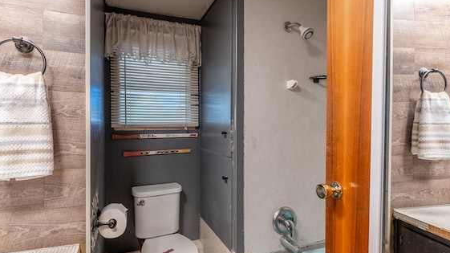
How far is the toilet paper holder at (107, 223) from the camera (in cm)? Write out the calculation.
Edges: (94, 222), (116, 222)
Physical size ≈ 11.8 cm
Size in the image = 116 − 94 = 22 px
Focal length ≈ 230 px
Distance from the camera = focal length × physical size ÷ size in the image = 230 × 11.8 ÷ 22 = 123.4 cm
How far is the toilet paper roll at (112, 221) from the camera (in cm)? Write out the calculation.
Edges: (112, 203), (112, 238)
Physical size ≈ 19.0 cm
Size in the image = 238 − 203 = 35 px
Distance from the camera = focal length × physical size ÷ size in the image = 230 × 19.0 ÷ 35 = 124.9 cm
